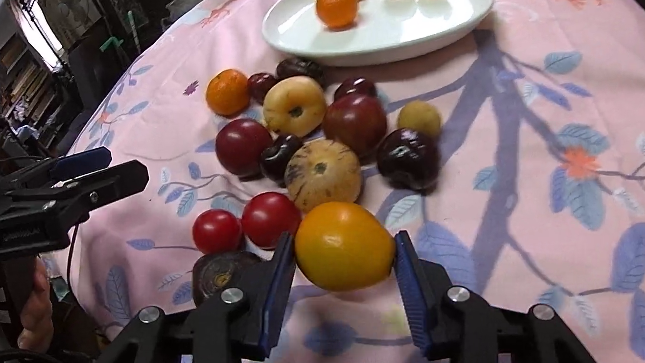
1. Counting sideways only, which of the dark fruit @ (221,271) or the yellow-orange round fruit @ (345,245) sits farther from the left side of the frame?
the yellow-orange round fruit
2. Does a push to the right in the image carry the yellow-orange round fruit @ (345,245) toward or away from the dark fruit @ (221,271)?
away from
